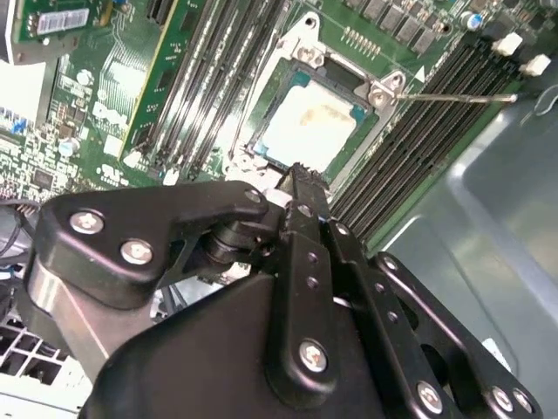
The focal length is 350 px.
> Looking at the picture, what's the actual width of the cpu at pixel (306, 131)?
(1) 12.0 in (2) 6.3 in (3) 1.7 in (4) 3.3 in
3
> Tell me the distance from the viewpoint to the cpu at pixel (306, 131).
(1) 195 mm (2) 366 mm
1
